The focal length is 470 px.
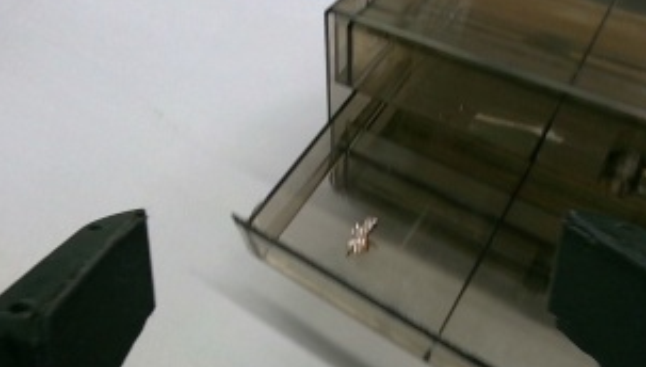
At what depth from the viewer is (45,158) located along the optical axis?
266mm

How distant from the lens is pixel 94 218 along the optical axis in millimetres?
240

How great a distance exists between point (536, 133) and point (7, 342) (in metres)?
0.149

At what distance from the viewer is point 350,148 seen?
20.8cm

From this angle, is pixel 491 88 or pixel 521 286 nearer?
pixel 491 88

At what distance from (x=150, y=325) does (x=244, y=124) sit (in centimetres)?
12.6

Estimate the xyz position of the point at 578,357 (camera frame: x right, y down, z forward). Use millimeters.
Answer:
(105, 71, 190)

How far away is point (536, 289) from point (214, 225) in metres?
0.154

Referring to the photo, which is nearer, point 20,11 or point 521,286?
point 521,286

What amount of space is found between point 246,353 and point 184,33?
0.237m

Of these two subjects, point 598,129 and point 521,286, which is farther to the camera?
point 521,286

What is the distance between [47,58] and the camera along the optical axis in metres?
0.323

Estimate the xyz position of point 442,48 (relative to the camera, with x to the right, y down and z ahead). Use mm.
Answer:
(38, -43, 150)

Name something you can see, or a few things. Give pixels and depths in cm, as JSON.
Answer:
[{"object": "small trinket", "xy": [363, 237], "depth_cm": 22.8}]

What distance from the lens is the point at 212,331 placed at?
201mm

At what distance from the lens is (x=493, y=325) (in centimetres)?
20.0

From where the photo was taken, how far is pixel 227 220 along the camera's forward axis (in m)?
0.236

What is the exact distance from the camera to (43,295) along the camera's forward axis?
62mm
